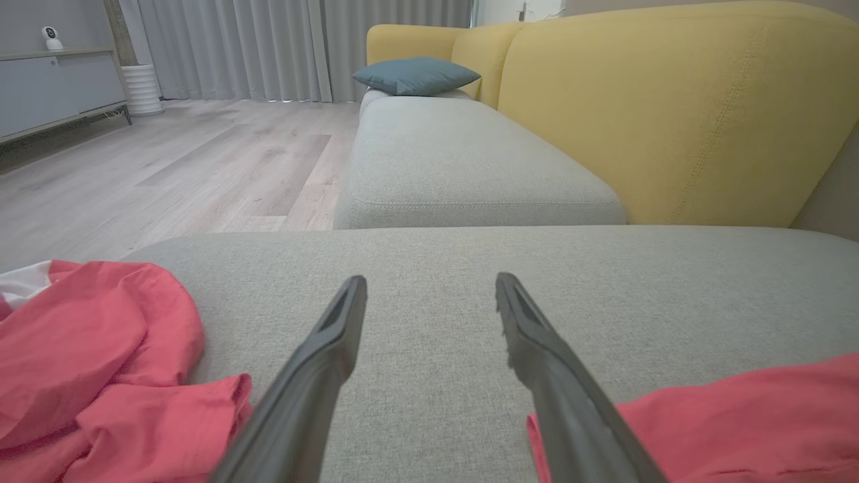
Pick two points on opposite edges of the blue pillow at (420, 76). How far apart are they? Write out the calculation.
True size ~ 66.1 cm
Opposite edges: (352, 76), (480, 76)
Size in the image = 480 - 352 = 128 px
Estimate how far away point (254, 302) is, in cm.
27.8
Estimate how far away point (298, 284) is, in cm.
30.0
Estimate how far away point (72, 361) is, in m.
0.184
